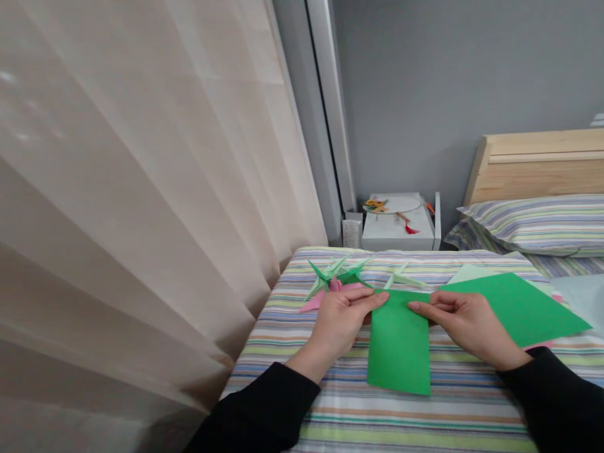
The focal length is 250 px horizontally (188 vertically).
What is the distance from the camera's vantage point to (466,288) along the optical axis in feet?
1.212

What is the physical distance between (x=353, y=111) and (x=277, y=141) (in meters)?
0.762

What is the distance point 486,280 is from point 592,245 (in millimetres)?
555

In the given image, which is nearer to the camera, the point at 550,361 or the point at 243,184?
the point at 550,361

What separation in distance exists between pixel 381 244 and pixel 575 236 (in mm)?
559

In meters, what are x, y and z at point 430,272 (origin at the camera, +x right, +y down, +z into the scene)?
(0.245, 0.115, 0.428)

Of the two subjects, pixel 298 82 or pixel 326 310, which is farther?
pixel 298 82

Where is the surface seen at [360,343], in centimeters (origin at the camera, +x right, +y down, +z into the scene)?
(8.0, 21.8, 31.9)

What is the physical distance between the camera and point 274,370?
278 mm

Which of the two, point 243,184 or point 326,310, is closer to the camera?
point 326,310

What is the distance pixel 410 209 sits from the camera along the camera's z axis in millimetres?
966

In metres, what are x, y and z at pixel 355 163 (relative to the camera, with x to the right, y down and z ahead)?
(0.260, -0.397, 1.204)

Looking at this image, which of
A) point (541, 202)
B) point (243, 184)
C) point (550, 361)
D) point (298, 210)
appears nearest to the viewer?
point (550, 361)

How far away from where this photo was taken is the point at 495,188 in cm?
95.0

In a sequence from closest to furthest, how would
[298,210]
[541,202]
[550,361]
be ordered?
[550,361] < [298,210] < [541,202]

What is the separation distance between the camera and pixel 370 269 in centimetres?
46.4

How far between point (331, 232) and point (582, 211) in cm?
81.8

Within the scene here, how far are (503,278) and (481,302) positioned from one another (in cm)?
19.5

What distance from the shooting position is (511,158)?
2.873ft

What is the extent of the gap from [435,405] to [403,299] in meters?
0.153

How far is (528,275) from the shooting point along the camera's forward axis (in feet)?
1.213

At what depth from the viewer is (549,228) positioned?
0.585 m

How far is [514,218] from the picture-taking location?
658 millimetres
